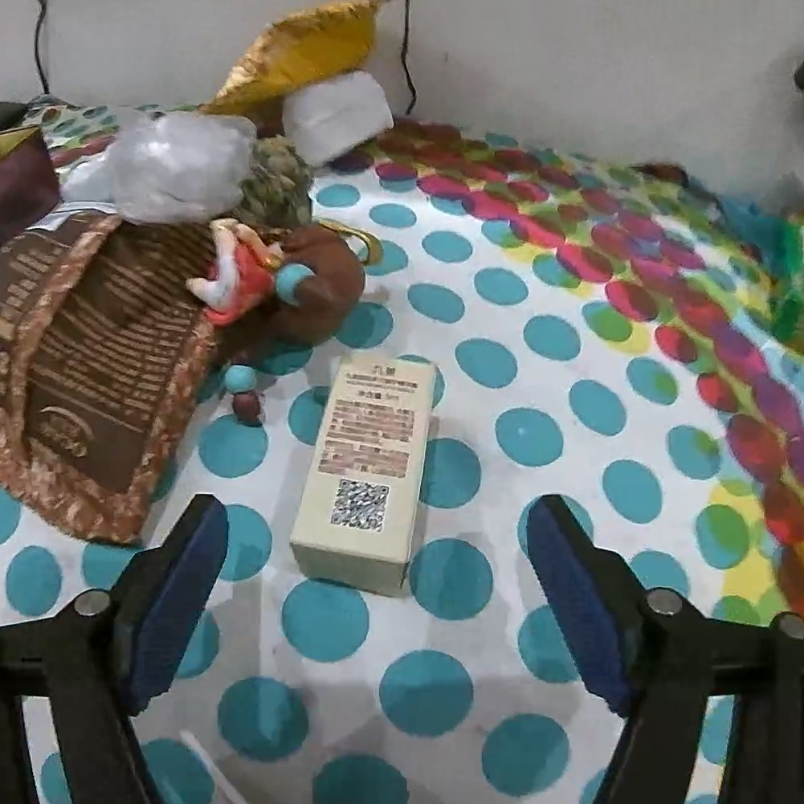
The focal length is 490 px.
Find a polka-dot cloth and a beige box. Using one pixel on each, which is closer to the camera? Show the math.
Polka-dot cloth: at (577, 304), depth ≈ 20.6 cm
Beige box: at (354, 528), depth ≈ 11.3 cm
Depths: 11.3 < 20.6
Closer to the camera: beige box
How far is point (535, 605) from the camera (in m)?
0.127
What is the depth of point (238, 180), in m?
0.157
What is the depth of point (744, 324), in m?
0.203
